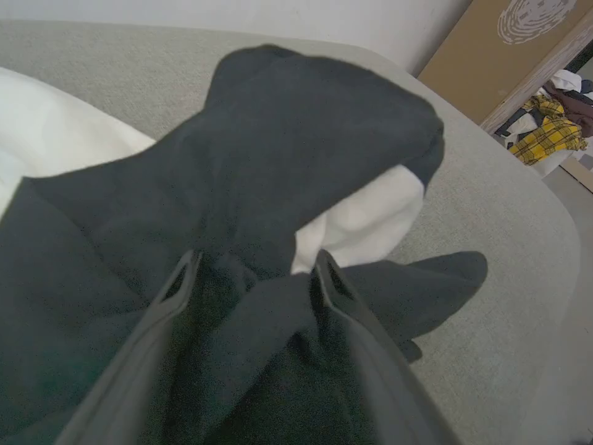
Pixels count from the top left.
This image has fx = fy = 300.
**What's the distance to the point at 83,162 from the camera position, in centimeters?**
15 cm.

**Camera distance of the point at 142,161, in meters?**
0.14 m.

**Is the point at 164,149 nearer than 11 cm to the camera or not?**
No.

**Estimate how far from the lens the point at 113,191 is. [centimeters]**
14 cm.

